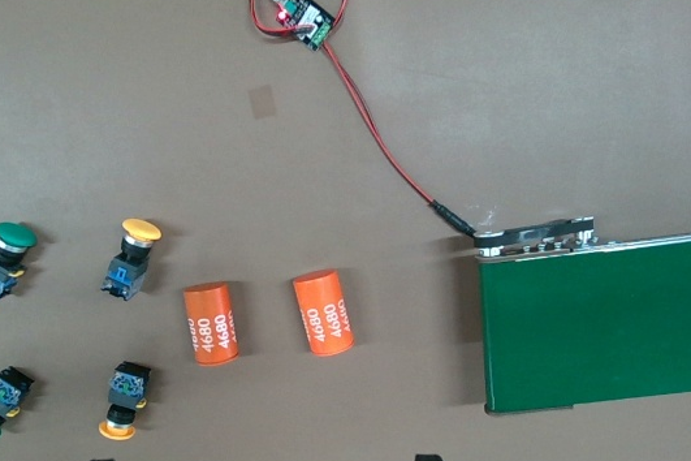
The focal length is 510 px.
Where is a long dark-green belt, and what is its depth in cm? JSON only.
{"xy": [596, 317], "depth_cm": 46.7}
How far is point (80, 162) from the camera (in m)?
0.524
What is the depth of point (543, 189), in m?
0.514
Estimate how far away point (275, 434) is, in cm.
57.8
